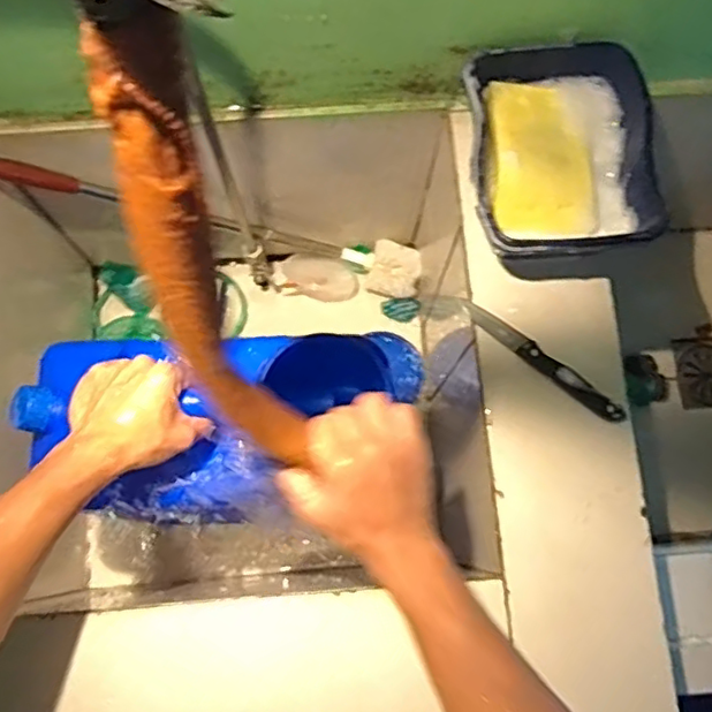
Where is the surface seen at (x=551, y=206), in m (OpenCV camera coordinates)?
(0.182, -0.139, 0.638)

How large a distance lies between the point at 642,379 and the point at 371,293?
0.416 m

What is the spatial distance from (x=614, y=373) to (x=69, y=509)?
47.5 centimetres

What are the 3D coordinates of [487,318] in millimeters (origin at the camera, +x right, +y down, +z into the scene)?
(127, -36, 661)

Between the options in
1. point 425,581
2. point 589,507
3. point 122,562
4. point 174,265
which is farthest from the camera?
point 122,562

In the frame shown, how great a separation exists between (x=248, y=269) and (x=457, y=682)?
28.33 inches

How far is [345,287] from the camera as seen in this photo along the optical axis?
3.341ft

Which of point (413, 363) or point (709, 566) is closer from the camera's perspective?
point (709, 566)

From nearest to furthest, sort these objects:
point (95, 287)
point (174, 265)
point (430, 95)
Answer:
point (174, 265) < point (430, 95) < point (95, 287)

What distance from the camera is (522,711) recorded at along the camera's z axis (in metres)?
0.431

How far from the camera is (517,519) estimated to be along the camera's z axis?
61.4cm

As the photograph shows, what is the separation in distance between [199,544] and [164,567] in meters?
0.061

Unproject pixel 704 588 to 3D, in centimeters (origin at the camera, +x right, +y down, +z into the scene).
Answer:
(38.3, 25.5, 75.3)

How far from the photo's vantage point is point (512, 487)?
0.622 m

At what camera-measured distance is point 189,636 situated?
1.949 ft

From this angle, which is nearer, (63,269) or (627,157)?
(627,157)

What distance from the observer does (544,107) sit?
0.654m

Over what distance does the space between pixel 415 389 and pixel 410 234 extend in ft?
0.783

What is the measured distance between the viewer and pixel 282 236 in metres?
0.988

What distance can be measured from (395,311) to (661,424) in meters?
0.427

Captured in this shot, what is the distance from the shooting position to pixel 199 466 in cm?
59.6

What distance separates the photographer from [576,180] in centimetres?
63.7

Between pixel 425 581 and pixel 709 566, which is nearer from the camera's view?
pixel 425 581
